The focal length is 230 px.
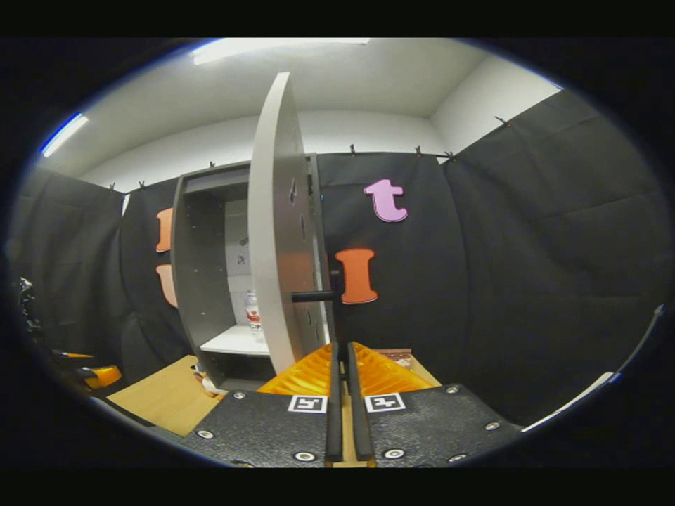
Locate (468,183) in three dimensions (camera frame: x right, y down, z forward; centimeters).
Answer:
(77.4, -46.9, 109.8)

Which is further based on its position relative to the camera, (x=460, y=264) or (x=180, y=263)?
(x=460, y=264)

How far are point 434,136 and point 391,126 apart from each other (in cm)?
49.0

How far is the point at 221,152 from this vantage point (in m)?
1.672

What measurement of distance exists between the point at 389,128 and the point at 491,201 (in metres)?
1.474

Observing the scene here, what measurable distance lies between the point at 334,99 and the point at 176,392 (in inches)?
108.42

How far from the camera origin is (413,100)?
1.745 m

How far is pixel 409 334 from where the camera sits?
1071 millimetres

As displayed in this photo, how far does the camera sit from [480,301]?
1.030 meters

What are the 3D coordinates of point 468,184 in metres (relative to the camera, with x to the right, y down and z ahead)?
(0.772, -0.464, 1.098)

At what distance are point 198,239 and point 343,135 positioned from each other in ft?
5.786

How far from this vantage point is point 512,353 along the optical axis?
0.765m

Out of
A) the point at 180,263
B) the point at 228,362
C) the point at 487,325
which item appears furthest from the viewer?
the point at 487,325

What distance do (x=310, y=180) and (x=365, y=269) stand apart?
688 mm

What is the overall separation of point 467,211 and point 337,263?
819 mm

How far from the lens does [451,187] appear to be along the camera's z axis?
120.2 centimetres

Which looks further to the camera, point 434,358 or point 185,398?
point 434,358

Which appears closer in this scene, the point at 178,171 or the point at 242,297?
the point at 242,297

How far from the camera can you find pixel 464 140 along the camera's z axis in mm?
1616

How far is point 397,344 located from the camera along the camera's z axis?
106.6 centimetres

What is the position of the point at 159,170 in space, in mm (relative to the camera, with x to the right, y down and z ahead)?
(-1796, -970, 1579)

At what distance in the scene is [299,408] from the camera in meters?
0.062

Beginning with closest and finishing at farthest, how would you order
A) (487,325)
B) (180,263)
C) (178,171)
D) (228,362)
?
(180,263) < (228,362) < (487,325) < (178,171)
